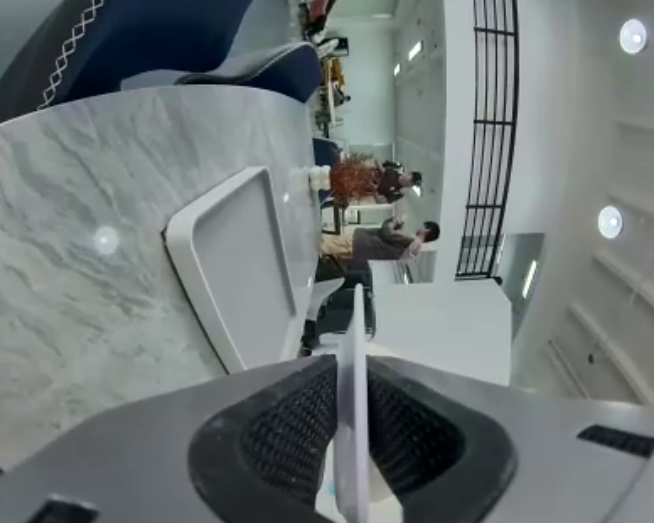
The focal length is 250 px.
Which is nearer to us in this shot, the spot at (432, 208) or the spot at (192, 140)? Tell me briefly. I'd say the spot at (192, 140).
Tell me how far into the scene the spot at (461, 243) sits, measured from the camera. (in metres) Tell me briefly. 4.37 meters from the camera.
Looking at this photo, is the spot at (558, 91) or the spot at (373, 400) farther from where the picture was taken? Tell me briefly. The spot at (558, 91).
